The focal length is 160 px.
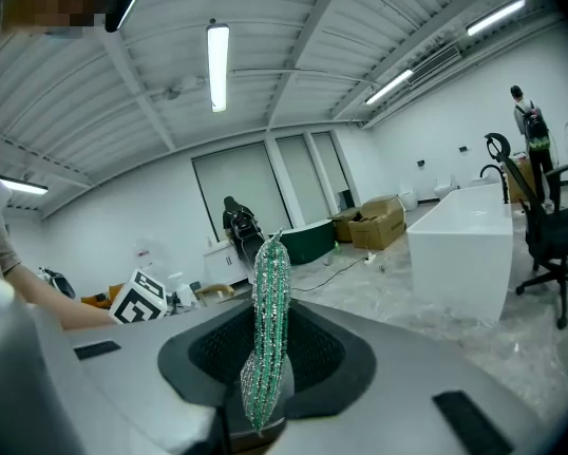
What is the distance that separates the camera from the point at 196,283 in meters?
2.551

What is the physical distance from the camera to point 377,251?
7.218 ft

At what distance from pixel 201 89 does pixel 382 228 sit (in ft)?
10.579

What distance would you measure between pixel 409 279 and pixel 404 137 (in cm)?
401.2

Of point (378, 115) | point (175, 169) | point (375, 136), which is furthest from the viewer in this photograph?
point (375, 136)

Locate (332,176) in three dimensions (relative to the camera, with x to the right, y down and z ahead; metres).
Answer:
(1.230, -1.273, 3.856)

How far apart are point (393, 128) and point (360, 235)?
350.4 centimetres

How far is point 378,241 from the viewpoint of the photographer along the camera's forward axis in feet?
7.208

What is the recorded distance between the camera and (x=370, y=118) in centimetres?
384.0

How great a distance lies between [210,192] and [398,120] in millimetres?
5014

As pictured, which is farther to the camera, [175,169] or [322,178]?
[322,178]

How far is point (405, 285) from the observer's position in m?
1.292

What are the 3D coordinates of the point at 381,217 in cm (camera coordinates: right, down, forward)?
(144.0, -12.9, 216.4)

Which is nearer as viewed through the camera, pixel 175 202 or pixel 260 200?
pixel 175 202

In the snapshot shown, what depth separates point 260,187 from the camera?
10.439ft

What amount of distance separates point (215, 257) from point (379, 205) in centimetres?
271.9

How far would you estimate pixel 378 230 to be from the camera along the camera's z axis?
214.9 centimetres

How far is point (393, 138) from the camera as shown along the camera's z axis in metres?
3.634

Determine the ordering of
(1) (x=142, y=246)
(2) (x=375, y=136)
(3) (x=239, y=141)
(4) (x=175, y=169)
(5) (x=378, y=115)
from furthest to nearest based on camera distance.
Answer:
(2) (x=375, y=136)
(5) (x=378, y=115)
(3) (x=239, y=141)
(4) (x=175, y=169)
(1) (x=142, y=246)

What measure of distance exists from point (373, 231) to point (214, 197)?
2823 mm

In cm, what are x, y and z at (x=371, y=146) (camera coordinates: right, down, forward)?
(262.1, -237.6, 411.3)

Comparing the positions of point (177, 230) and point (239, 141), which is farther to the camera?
point (239, 141)

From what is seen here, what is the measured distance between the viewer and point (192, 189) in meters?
2.668
